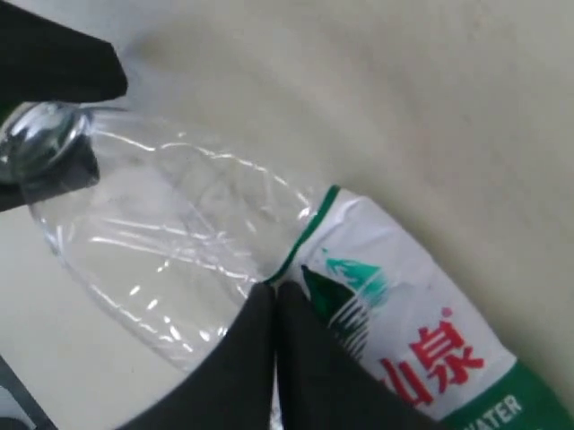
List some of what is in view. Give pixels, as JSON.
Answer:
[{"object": "label", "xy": [404, 305]}]

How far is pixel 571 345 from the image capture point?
8.7cm

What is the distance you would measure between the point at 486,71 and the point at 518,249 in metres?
0.035

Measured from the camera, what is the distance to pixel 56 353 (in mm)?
211

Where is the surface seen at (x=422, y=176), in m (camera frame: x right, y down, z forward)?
(0.028, -0.004, 0.090)

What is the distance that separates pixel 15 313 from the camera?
216mm

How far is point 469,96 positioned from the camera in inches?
3.18

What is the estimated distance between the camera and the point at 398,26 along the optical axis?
0.273 feet

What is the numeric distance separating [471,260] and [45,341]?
20.3 cm

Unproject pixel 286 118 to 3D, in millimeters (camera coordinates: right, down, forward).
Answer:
(0, -18, 103)

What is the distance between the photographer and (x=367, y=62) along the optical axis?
87 millimetres

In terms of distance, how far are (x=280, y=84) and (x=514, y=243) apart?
5.9 cm

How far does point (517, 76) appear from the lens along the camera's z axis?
0.077m

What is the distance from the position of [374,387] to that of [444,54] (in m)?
0.059

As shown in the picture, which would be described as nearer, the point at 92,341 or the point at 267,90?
the point at 267,90

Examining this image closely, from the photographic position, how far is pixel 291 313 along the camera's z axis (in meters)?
0.097

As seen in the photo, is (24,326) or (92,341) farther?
(24,326)
